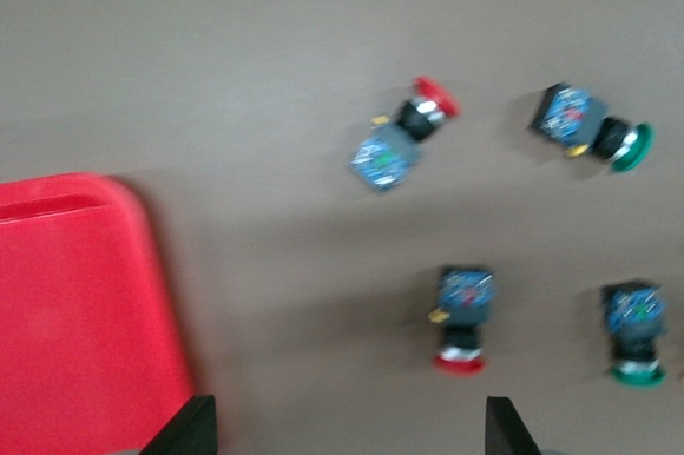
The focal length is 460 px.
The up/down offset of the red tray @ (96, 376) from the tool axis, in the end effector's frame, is 6.0 cm down.
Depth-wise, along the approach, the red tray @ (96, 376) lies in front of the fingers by 16.9 cm.
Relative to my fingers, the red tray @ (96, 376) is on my left.
